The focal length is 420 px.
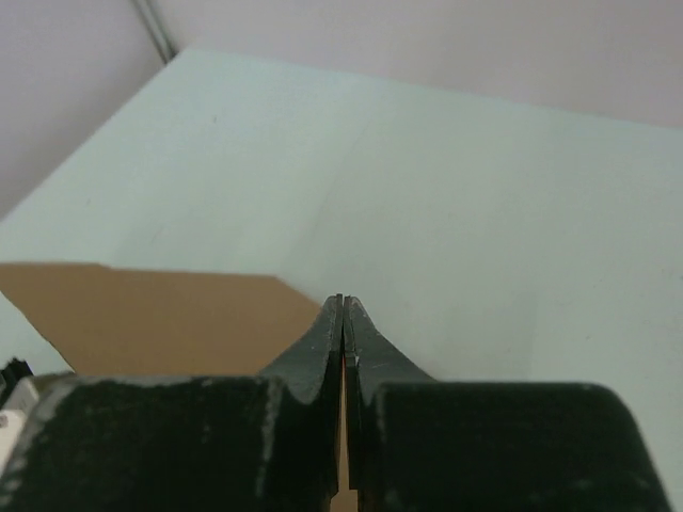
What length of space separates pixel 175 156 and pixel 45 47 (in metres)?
0.24

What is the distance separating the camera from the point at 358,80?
2.254 feet

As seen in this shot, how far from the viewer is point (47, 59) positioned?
629mm

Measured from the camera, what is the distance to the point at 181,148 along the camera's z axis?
2.124 feet

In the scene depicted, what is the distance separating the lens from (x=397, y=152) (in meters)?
0.59

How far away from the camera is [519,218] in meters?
0.50

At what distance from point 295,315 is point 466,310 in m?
0.18

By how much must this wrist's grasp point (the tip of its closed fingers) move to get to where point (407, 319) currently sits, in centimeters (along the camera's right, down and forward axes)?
(6.7, 4.8, 29.1)

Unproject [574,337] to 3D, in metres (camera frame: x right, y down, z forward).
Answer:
(0.223, 0.078, 0.405)

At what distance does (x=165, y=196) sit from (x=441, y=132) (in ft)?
1.31

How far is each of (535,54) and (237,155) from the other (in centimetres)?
42.5

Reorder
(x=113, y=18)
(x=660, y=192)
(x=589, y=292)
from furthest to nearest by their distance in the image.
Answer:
(x=113, y=18), (x=660, y=192), (x=589, y=292)

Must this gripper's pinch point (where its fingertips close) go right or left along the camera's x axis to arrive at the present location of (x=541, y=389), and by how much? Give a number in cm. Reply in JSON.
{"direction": "right", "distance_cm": 1.8}

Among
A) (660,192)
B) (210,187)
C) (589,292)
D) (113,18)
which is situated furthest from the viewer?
(113,18)

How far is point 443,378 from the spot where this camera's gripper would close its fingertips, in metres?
0.28

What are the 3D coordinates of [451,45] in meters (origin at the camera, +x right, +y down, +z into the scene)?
(0.145, -0.286, 0.565)

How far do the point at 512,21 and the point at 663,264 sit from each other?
0.33 meters

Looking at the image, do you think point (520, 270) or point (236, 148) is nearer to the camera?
point (520, 270)

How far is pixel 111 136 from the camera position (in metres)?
0.69

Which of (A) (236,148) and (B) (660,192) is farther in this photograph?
(A) (236,148)

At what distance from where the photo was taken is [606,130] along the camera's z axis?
1.827ft

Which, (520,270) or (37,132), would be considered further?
(37,132)

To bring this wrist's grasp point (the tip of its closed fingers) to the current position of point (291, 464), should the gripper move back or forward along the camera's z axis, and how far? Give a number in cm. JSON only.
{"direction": "back", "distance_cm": 10.4}

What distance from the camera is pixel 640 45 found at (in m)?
0.48

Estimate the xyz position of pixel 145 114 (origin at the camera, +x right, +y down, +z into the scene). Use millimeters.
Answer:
(-338, -242, 712)

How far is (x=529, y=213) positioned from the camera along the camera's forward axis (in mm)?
498

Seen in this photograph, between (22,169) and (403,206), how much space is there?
58.1 centimetres
